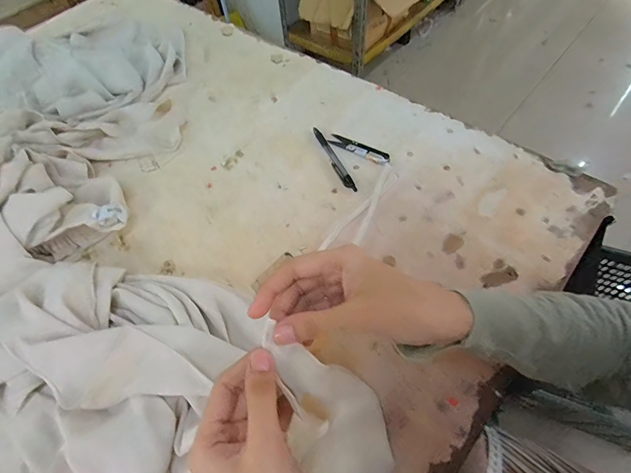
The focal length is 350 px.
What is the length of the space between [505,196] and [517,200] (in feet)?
0.051

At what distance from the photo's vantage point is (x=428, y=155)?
1.655 ft

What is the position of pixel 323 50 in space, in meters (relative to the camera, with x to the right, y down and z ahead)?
(0.039, -0.935, 1.735)

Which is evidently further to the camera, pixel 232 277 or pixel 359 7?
pixel 359 7

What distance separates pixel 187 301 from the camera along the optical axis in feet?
1.287

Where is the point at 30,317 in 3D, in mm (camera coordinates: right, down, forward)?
(-297, 85, 360)

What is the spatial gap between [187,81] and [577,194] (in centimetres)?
65.8

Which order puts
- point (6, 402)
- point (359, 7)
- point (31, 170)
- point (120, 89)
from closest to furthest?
point (6, 402)
point (31, 170)
point (120, 89)
point (359, 7)

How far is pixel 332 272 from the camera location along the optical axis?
9.24 inches

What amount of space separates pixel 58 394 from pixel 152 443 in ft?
0.434

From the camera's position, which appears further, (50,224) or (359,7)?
(359,7)

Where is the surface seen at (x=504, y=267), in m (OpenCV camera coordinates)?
(0.222, 0.036, 0.406)

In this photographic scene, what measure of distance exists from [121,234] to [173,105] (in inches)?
10.07

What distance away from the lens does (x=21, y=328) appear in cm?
35.7

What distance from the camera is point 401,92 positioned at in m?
1.872

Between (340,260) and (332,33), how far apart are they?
1609mm

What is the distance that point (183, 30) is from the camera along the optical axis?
0.725 m

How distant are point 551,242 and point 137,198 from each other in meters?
0.562

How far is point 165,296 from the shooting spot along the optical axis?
391mm

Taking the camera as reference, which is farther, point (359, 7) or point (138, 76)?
point (359, 7)

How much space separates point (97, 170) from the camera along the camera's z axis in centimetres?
54.2

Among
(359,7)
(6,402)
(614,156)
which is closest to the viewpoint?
(6,402)

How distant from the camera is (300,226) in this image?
0.463 meters
